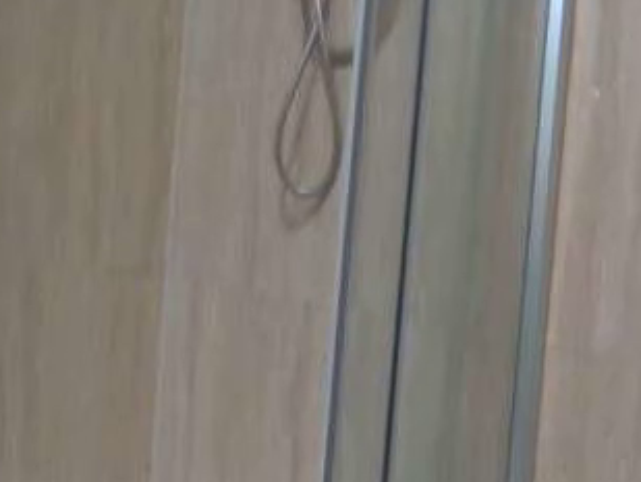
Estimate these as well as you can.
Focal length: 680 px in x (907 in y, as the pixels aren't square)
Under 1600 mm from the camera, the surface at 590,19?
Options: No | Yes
Yes
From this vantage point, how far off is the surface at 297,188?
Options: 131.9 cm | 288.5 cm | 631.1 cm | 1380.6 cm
131.9 cm
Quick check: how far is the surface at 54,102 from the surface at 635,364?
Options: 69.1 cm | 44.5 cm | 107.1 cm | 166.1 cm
107.1 cm
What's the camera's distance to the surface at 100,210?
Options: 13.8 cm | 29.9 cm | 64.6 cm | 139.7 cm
139.7 cm
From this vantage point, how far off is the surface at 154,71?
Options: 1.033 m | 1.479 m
1.479 m
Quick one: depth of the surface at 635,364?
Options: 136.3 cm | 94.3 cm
94.3 cm
